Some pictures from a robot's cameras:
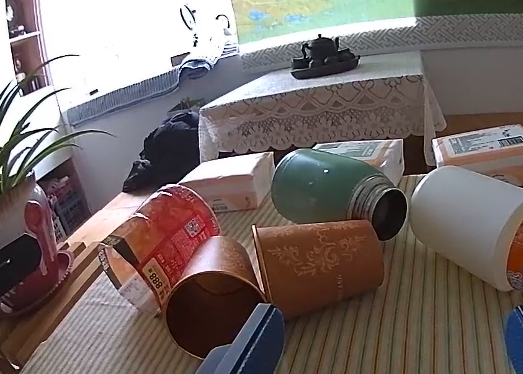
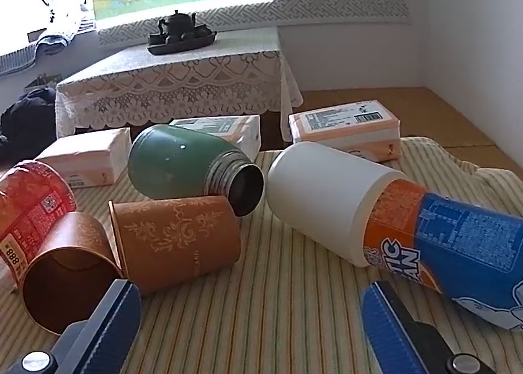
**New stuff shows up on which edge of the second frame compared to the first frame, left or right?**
right

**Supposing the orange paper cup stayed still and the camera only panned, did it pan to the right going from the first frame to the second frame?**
yes

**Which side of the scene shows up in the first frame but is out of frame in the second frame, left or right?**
left

